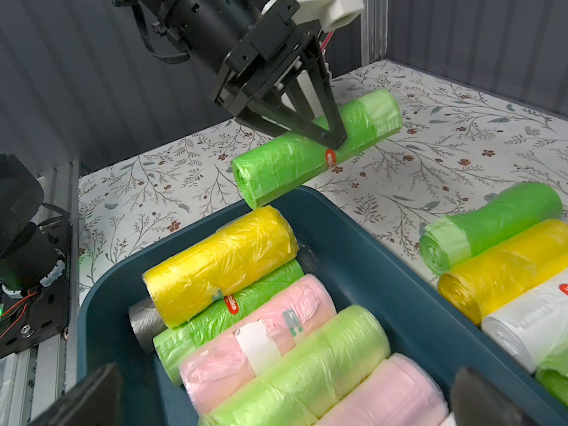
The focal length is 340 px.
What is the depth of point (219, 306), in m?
0.30
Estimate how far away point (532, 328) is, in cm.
24.8
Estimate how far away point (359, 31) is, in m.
0.85
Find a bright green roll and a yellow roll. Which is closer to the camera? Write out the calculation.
Bright green roll: at (258, 421), depth ≈ 21.4 cm
Yellow roll: at (205, 274), depth ≈ 28.4 cm
Depths: 21.4 < 28.4
Answer: bright green roll
